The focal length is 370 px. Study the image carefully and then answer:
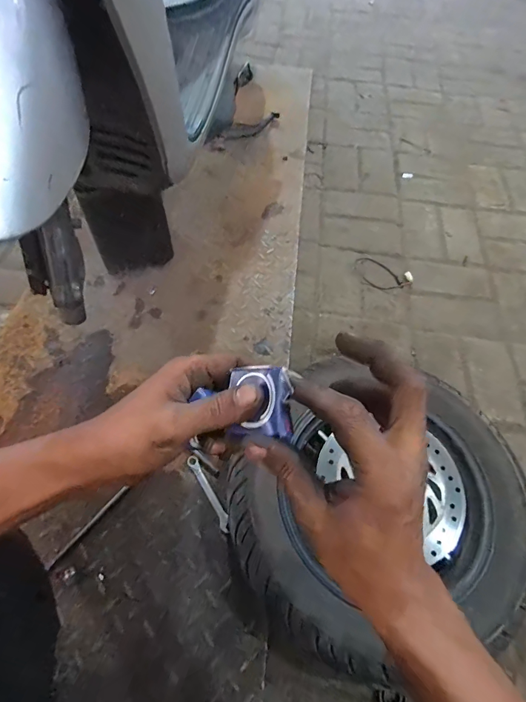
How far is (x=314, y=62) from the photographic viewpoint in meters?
1.37

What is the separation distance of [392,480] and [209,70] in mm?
775

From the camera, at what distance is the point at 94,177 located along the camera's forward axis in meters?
0.63

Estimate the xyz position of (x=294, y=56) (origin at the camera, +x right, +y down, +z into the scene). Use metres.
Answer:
(0.117, -1.086, 1.368)

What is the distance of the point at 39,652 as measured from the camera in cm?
31.8

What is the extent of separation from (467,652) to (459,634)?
1.0 cm

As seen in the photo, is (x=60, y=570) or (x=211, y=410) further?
(x=60, y=570)

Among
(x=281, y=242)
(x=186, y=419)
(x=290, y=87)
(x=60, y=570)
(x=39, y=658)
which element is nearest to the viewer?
(x=186, y=419)

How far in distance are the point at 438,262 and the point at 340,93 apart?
2.645 feet

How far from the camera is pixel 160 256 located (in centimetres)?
83.2

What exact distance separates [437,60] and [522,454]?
4.799ft

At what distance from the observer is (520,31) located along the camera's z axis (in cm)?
144.9

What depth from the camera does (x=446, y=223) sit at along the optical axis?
991 mm

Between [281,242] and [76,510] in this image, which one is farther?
[281,242]

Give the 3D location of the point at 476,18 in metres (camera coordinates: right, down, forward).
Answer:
(0.880, -1.370, 1.528)

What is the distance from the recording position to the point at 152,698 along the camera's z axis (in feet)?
1.60

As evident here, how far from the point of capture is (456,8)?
5.138 feet

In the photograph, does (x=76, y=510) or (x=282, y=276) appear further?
(x=282, y=276)

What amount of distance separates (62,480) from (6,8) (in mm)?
321

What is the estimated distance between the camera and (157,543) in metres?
0.59

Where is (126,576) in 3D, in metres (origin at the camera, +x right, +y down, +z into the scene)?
(-0.206, 0.341, 0.561)

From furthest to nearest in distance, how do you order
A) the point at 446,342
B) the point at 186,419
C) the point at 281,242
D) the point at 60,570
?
the point at 281,242 > the point at 446,342 > the point at 60,570 > the point at 186,419

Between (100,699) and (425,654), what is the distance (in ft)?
1.67
